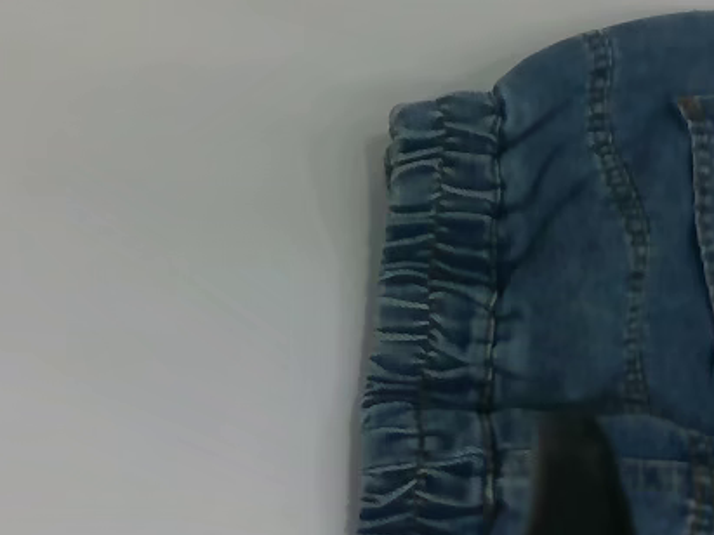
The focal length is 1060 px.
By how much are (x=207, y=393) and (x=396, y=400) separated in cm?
6.6

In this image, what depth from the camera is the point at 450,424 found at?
0.343 m

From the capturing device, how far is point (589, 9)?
0.451 m

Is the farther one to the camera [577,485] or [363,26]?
[363,26]

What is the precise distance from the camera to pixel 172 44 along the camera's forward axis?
1.330 ft

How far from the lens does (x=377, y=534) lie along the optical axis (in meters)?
0.332

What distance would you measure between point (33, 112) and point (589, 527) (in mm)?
327

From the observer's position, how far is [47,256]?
370 millimetres

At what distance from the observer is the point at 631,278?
1.248 feet

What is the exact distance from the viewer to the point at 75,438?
352 millimetres

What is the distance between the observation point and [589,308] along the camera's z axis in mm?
371

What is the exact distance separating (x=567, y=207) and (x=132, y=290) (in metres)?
0.156

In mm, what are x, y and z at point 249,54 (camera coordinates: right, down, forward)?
(-41, -82, 411)

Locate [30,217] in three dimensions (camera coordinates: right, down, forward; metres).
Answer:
(-0.112, -0.017, 0.373)

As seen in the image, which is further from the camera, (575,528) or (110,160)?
(110,160)

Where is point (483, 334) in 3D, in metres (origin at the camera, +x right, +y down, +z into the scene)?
(0.043, 0.023, 0.359)

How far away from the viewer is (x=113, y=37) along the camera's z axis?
0.402 meters

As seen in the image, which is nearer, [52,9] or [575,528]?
[575,528]

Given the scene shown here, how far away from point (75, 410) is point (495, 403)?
0.137 meters

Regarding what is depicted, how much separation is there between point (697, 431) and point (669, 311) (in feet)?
0.146

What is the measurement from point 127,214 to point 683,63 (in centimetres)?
22.3
